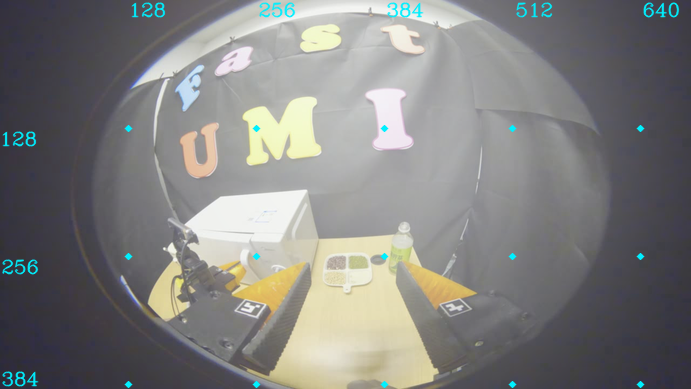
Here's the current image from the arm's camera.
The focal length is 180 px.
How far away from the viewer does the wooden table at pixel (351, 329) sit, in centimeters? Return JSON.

{"result_cm": 32.4}

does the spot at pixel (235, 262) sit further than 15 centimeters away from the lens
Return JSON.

{"result": true}

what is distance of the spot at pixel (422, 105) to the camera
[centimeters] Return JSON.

{"result_cm": 57.3}

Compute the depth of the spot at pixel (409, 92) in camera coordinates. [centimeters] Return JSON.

{"result_cm": 55.3}

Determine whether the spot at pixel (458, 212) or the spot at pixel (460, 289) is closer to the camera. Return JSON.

{"result": "spot at pixel (460, 289)"}

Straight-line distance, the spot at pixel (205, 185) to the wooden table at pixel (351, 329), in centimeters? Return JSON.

{"result_cm": 99.1}

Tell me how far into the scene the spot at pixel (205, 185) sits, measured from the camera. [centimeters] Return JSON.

{"result_cm": 70.3}

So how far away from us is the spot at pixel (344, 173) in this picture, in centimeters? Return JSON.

{"result_cm": 71.6}

